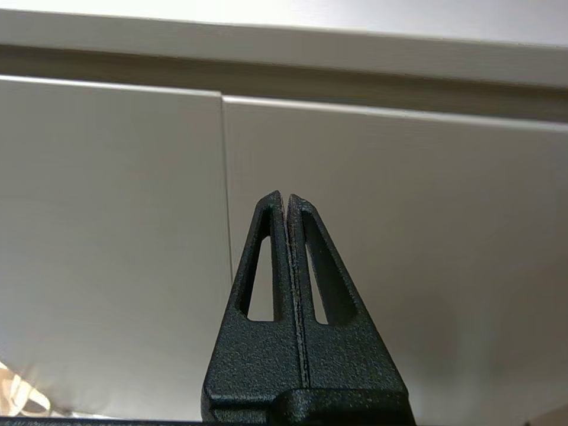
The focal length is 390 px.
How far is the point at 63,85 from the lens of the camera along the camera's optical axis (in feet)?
0.859

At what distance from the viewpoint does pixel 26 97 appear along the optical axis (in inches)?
10.63

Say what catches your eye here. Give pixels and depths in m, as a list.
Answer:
- cabinet doors [52,196]: 0.343 m

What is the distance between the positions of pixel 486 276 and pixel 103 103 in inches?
14.56

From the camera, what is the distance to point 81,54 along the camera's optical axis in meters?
0.254

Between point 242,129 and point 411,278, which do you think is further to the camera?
point 411,278

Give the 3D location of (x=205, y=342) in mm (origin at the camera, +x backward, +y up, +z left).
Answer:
(-541, -187, 114)

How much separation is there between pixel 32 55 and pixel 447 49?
27.4cm

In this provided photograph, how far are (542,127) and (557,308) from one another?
236 millimetres

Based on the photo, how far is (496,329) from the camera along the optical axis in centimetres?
45.2

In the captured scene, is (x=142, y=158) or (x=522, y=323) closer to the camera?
(x=142, y=158)

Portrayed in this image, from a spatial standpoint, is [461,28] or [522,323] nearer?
[461,28]

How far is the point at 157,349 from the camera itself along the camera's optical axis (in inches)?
22.70

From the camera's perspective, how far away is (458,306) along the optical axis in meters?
0.425

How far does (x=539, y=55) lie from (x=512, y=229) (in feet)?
0.486

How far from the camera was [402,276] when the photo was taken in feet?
1.289

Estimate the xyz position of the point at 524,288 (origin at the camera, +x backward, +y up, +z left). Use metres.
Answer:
(-0.390, -0.074, -0.233)

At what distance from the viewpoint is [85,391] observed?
0.769 meters
